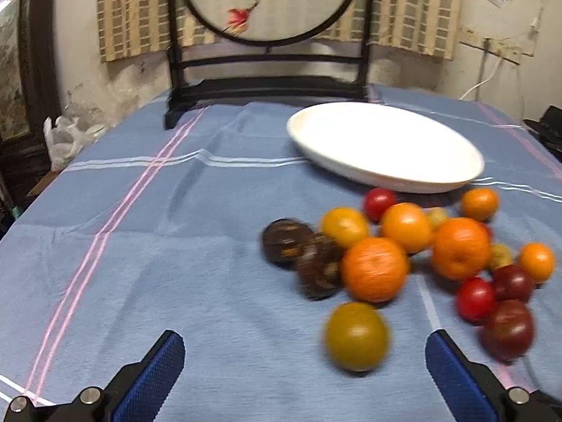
Measured across, the greenish-yellow fruit comes to 37 mm.
Comparing the empty white plate with the greenish-yellow fruit, the nearer to the camera is the greenish-yellow fruit.
